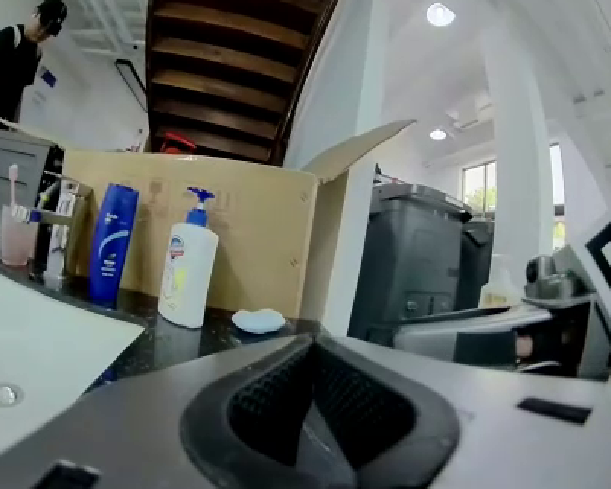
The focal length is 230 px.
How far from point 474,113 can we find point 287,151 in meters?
2.76

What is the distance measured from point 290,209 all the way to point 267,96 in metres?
1.87

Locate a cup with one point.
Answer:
(14,236)

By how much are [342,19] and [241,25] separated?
75.1 centimetres

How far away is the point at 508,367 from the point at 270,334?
319 mm

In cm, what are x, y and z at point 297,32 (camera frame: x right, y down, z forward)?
(-6.9, -159.9, 132.8)

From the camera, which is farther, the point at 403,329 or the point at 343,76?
the point at 343,76

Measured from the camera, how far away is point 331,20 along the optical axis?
61.23 inches

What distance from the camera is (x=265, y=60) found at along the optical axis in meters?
1.50

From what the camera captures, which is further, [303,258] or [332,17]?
[332,17]

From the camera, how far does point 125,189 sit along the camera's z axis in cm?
31.0

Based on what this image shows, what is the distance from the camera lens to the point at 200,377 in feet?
0.23

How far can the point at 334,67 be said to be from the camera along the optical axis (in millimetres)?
1166

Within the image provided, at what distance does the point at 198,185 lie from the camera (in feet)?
1.22

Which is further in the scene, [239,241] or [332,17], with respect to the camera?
[332,17]

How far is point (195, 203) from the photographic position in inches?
14.77

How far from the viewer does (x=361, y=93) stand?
2.394 ft

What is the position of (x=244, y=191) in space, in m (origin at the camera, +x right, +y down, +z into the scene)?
(-0.107, -0.092, 0.388)

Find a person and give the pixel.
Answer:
(2, 93)
